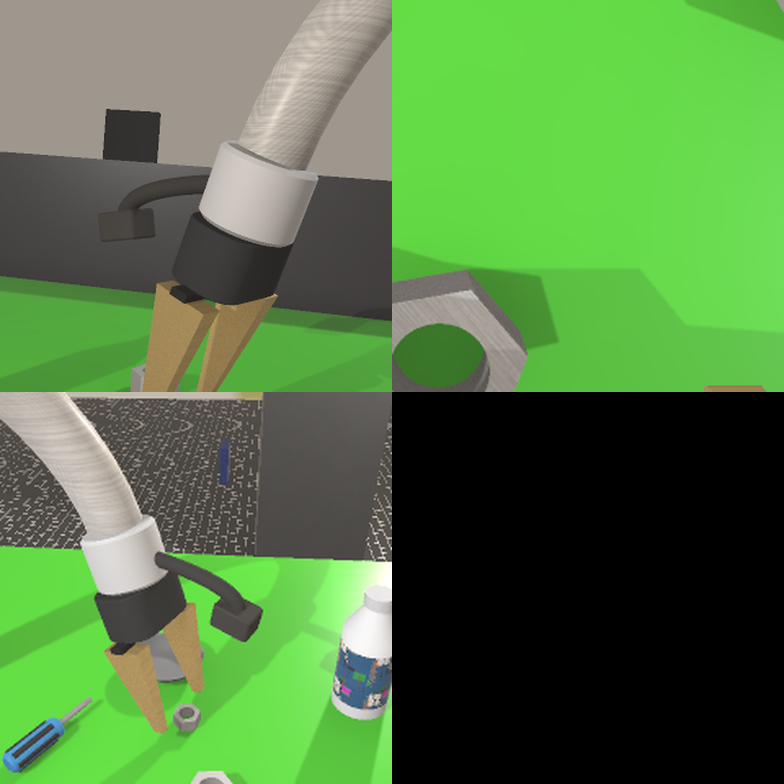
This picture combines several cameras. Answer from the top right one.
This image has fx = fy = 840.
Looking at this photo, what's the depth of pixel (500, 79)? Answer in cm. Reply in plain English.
Pixel (500, 79) is at a depth of 14.2 cm.
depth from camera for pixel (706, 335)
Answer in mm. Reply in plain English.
The estimated depth of pixel (706, 335) from the camera is 157 mm.
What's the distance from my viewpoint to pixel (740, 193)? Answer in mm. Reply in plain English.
Pixel (740, 193) lies at roughly 153 mm from the camera.
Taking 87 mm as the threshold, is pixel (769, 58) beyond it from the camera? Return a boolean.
true
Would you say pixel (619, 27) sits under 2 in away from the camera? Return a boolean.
false
